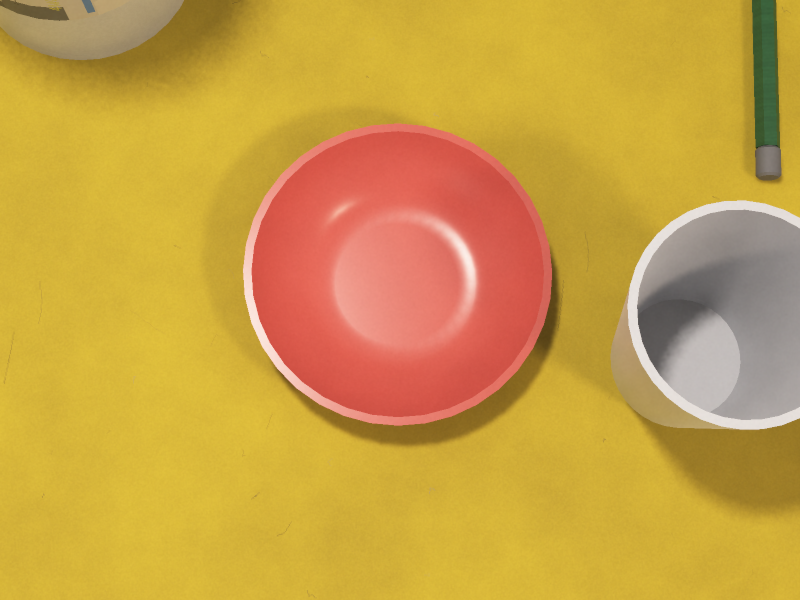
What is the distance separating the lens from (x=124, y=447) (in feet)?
1.748

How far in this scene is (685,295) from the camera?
0.541 m

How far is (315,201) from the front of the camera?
1.775 feet

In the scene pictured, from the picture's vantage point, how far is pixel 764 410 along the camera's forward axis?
0.476 meters

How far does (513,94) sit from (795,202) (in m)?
0.117

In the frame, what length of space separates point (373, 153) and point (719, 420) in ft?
0.559

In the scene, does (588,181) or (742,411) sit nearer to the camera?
(742,411)

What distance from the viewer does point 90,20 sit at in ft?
1.726

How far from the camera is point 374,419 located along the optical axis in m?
0.512

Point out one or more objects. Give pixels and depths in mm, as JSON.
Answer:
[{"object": "cup", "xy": [715, 321], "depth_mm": 544}]

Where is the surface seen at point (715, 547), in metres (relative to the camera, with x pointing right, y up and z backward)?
(0.116, -0.091, -0.532)

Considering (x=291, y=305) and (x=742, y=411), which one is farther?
(x=291, y=305)

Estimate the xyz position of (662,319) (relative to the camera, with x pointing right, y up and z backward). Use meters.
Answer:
(0.099, -0.007, -0.544)

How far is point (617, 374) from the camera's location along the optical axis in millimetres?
525

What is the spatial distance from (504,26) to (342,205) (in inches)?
3.88

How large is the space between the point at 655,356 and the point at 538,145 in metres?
0.093

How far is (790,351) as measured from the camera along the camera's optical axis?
19.53 inches
